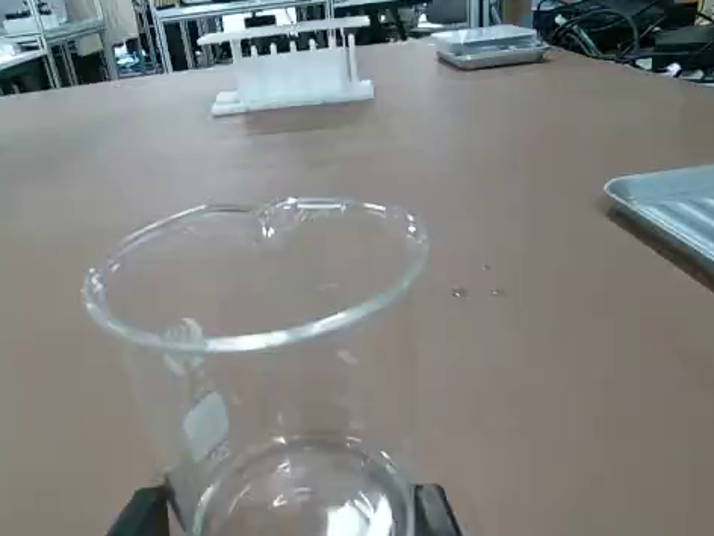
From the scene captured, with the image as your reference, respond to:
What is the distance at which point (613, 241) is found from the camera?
0.348 metres

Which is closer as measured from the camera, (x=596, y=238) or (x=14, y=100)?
(x=596, y=238)

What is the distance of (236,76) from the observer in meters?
0.795

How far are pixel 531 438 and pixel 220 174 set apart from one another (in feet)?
1.356

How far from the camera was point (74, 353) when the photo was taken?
0.939 feet

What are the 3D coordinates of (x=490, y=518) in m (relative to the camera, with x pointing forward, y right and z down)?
(0.180, 0.042, 0.078)

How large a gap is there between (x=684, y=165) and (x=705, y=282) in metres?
0.191

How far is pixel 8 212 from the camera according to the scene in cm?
50.5

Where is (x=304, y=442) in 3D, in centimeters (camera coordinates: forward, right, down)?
(19.0, -1.7, 5.8)

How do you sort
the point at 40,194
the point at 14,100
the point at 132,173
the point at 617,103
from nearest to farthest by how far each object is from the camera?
the point at 40,194
the point at 132,173
the point at 617,103
the point at 14,100

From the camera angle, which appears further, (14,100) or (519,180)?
(14,100)

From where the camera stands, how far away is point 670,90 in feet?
2.246

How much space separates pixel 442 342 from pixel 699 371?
103mm

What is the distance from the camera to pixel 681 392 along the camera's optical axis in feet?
0.741

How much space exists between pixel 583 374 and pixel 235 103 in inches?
26.90

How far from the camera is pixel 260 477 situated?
0.184 m

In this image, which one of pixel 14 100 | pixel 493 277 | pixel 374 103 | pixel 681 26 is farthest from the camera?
pixel 14 100

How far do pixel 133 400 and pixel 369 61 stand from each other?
97.5 cm

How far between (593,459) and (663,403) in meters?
0.043

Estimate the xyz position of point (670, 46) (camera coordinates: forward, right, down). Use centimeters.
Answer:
(83.6, 42.9, -30.3)

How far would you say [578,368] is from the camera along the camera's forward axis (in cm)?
24.4

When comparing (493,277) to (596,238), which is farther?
(596,238)

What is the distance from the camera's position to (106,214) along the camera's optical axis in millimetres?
476
